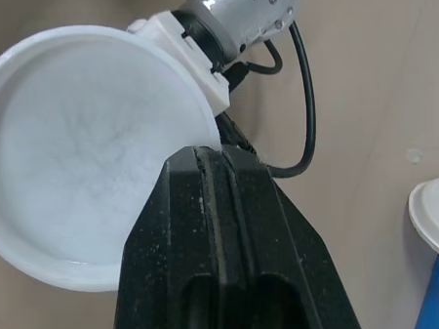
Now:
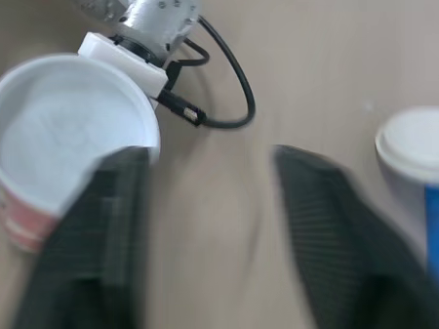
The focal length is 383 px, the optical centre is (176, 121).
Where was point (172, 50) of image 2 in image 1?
[245, 50]
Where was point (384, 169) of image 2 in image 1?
[406, 225]
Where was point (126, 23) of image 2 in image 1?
[205, 3]
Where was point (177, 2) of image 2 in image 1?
out of view
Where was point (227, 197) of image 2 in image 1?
hidden
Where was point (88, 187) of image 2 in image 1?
on the gripper
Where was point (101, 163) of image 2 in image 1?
on the gripper
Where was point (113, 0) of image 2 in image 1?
out of view
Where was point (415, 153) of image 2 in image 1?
out of view
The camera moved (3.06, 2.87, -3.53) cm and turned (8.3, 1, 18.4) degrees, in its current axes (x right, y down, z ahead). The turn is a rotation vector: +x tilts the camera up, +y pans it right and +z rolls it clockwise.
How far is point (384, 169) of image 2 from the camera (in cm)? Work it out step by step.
Match in image 1: (406, 225)
Lens distortion: small
With the camera's turn undone = (406, 225) rotated by (-8.3, -1, -18.4) degrees = (436, 204)
Parallax in x = 436 - 384 = 52 px
Pixels from centre = 436 - 176 = 260 px
Depth = (focal length * move right - pixels from centre * move ahead) / parallax = (383 * 3.06 - 260 * (-3.53)) / 52 = (1171.98 - (-917.8)) / 52 = 2089.78 / 52 = 40.2 cm
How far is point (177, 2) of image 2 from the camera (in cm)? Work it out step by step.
Match in image 1: out of view, so can't triangulate
Depth ~ 26.2 cm
